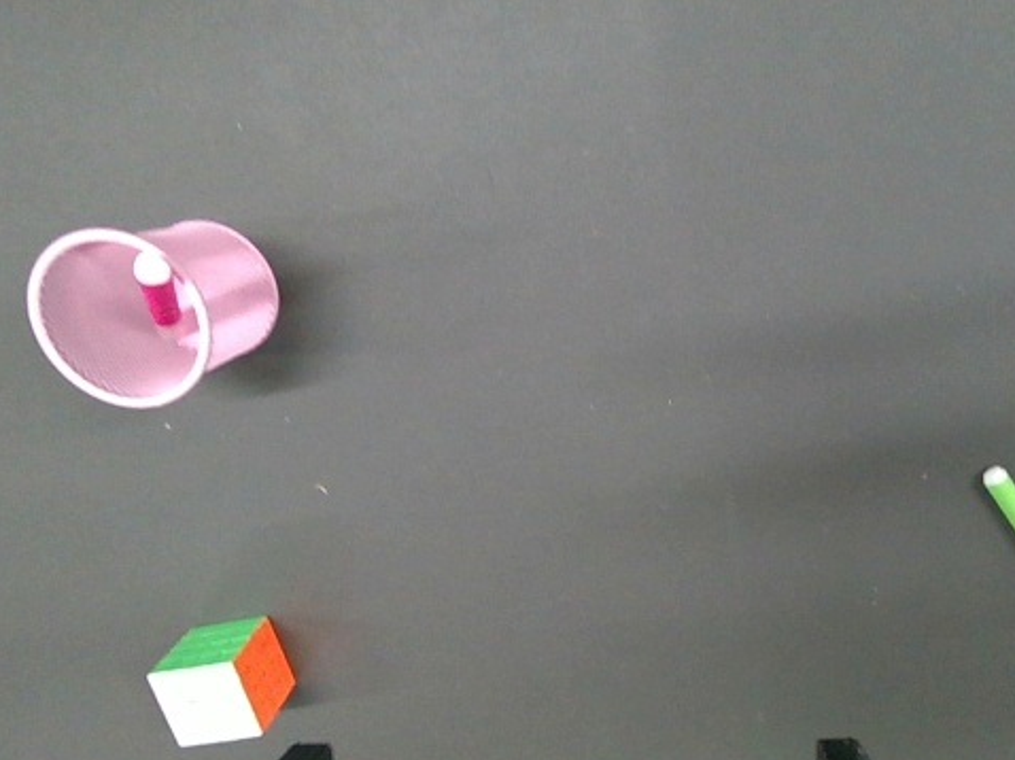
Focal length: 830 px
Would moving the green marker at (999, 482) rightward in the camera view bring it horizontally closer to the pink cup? No.
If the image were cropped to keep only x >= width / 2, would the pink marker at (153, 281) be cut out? Yes.
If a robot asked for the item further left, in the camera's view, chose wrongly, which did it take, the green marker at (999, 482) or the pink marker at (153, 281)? The green marker.
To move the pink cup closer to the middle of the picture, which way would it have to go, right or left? Right.
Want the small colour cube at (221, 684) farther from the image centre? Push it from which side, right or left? Right.
